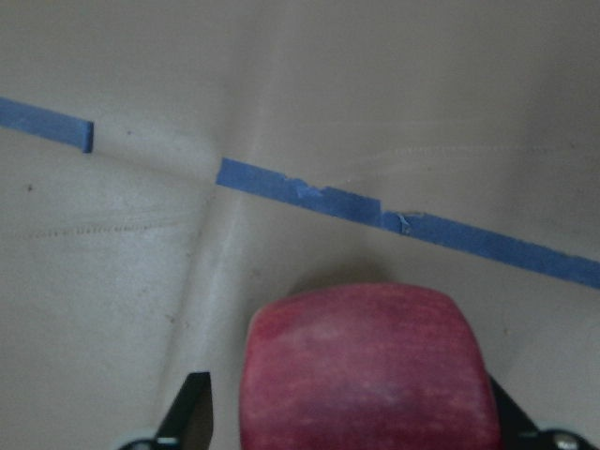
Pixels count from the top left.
Point (444, 121) — depth? Answer in centimeters.

15.4 cm.

How far does point (505, 379) lie from the point of view of this shot? Answer in centimeters.

16.7 cm.

How far is point (91, 310) to point (128, 374)? Answer in centimeters.

2.9 cm.

Camera distance of point (271, 397)? Answer in centimeters.

10.9 cm.

How far back from the lens is point (128, 374)? Answer in centimeters.

16.9 cm.

